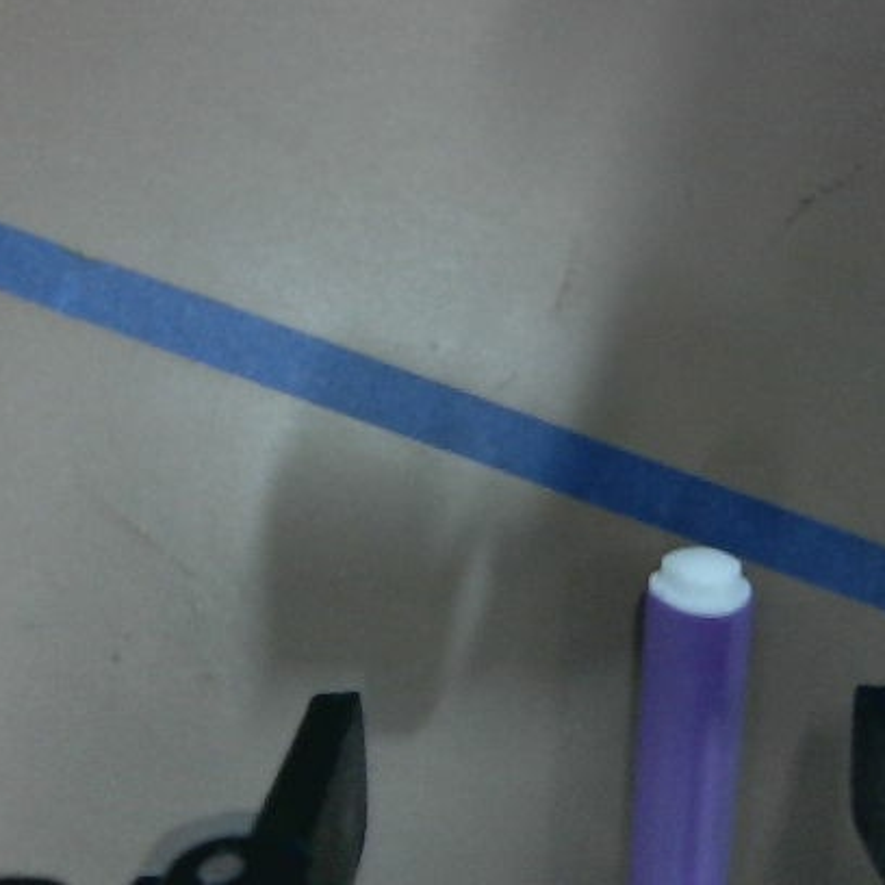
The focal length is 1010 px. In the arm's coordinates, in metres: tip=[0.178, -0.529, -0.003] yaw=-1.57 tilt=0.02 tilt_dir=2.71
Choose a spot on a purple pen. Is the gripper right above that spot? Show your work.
Purple pen: pixel (693, 734)
Spot straight below the gripper: (602, 712)
Gap right in the picture ≈ 0.014 m
Gap up in the picture ≈ -0.001 m
Picture right, in the arm's axes = (cos(yaw), sin(yaw)) = (cos(-1.57), sin(-1.57)) = (0.001, -1.000)
Picture up, in the arm's axes = (-sin(yaw), cos(yaw)) = (1.000, 0.001)
Move = gap right × picture right + gap up × picture up = 0.014 × (0.001, -1.000) + (-0.001) × (1.000, 0.001) = (-0.001, -0.014) m
Target = tip + move = (0.178, -0.529) + (-0.001, -0.014) = (0.177, -0.543) m
Distance to move = √((-0.001)² + (-0.014)²) = 0.014 m
Lined up (within 0.02 m)? 0.014 < 0.02, so yes
